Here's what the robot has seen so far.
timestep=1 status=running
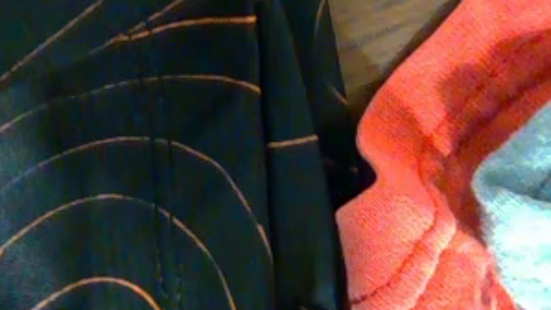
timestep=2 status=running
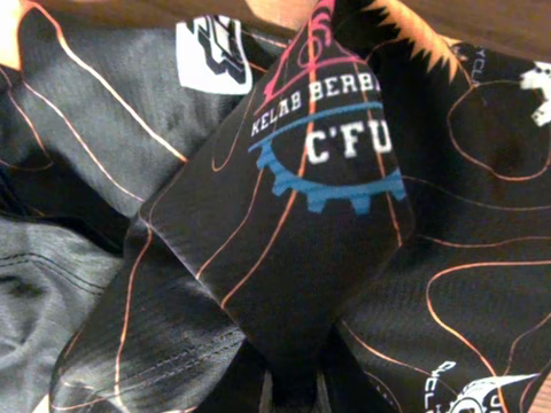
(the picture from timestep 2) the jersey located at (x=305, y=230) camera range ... 7.8 centimetres
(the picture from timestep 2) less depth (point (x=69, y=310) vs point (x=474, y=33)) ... point (x=474, y=33)
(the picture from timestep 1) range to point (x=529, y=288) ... 9.5 centimetres
